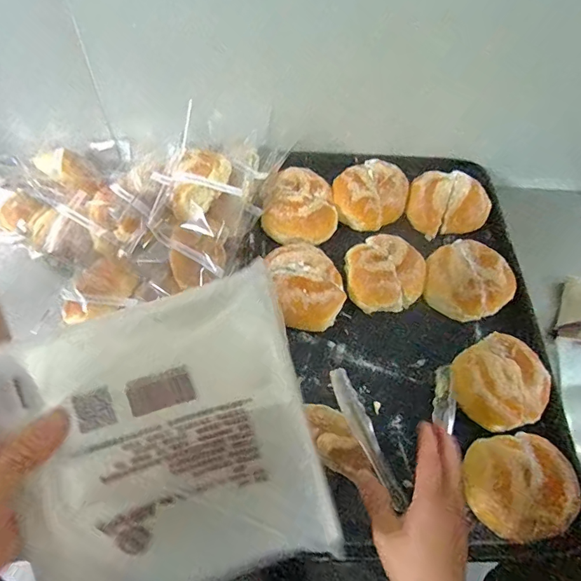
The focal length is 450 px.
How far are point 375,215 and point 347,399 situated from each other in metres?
0.311

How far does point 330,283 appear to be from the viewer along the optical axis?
0.610m

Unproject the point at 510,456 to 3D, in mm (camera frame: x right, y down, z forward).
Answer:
(248, 186, 505)

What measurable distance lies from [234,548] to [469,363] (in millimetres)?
384

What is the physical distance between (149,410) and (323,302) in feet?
1.134

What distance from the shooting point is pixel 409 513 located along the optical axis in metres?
0.352

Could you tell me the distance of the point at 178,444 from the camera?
11.54 inches

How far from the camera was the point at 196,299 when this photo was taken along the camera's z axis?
280 mm

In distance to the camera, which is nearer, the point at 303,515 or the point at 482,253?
the point at 303,515

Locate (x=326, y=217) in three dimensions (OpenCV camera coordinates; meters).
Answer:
(0.054, -0.110, 0.674)

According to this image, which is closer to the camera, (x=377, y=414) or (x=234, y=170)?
(x=377, y=414)

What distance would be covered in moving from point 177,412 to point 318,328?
340 mm

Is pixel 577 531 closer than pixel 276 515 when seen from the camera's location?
No

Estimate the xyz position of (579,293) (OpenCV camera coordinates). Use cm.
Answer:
(44.7, 0.4, 69.3)

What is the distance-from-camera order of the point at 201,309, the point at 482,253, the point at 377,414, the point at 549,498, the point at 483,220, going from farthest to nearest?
the point at 483,220 → the point at 482,253 → the point at 377,414 → the point at 549,498 → the point at 201,309

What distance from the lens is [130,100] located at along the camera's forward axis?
70.2cm

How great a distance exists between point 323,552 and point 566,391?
45.7cm

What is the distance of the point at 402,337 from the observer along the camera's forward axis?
636 millimetres

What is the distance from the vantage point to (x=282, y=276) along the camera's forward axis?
0.608 metres

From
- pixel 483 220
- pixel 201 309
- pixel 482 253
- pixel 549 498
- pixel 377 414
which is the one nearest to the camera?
pixel 201 309

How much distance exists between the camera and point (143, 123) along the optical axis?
728 millimetres

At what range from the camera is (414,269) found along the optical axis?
0.638 metres

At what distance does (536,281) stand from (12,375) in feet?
2.377
